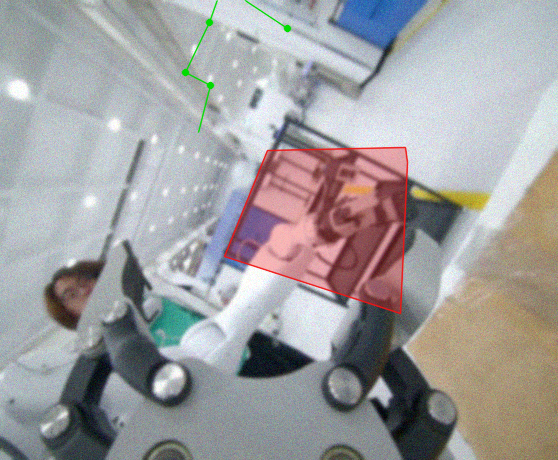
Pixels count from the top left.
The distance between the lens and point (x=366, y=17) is 10 ft.
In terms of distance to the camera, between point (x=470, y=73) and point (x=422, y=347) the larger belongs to point (x=470, y=73).
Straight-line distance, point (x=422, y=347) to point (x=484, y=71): 7 ft.
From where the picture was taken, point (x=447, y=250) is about 4 ft away.
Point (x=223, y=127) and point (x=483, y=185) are 17 ft apart.
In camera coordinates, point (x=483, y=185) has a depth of 4 ft.
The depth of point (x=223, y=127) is 17 ft.
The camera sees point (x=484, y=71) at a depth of 5 ft.
